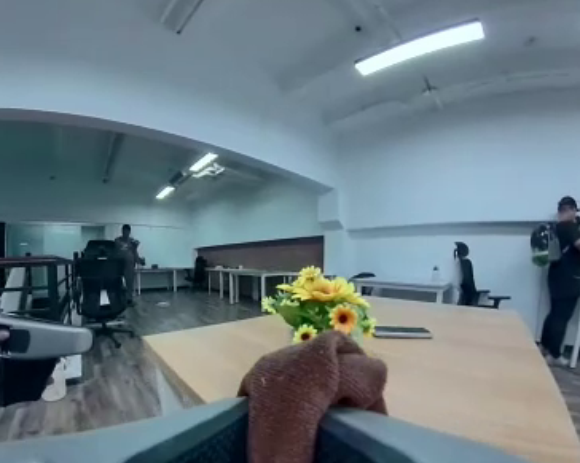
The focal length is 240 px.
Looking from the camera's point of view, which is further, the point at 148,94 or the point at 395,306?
the point at 148,94

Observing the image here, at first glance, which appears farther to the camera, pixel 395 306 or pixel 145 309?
pixel 145 309

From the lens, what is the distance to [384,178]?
11.487ft

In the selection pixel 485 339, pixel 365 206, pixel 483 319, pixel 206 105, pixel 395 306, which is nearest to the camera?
pixel 485 339

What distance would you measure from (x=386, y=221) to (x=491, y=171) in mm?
1550

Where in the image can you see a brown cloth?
(300, 420)

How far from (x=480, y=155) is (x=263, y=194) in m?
4.069

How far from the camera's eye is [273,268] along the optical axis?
5.083 m

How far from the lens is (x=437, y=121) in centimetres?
298.6

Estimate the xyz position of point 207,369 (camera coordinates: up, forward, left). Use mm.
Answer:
(-257, 387, 155)

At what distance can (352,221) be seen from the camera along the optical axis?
3.818 m

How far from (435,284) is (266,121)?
2.676 m

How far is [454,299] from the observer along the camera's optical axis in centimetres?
257.0

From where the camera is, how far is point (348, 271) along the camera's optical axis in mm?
3775

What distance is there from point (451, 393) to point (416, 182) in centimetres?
337.3

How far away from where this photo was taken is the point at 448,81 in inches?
101.43

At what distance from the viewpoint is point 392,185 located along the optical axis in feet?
11.192

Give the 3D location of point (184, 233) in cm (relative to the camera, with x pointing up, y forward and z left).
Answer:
(1.7, 587.7, 271.2)
